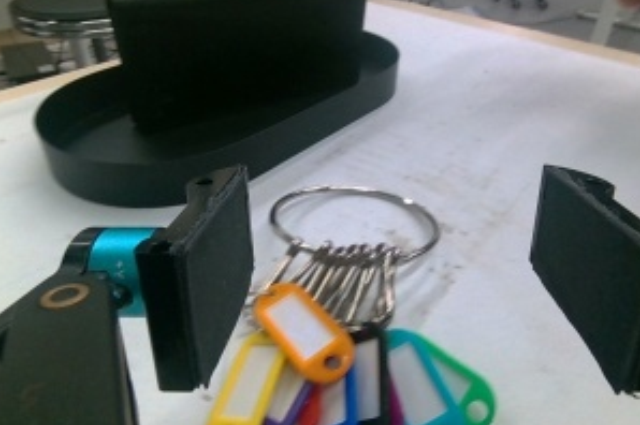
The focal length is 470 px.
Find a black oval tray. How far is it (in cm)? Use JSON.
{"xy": [112, 166], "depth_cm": 24.4}
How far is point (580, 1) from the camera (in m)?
3.517
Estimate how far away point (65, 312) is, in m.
0.064
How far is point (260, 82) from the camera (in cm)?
35.6
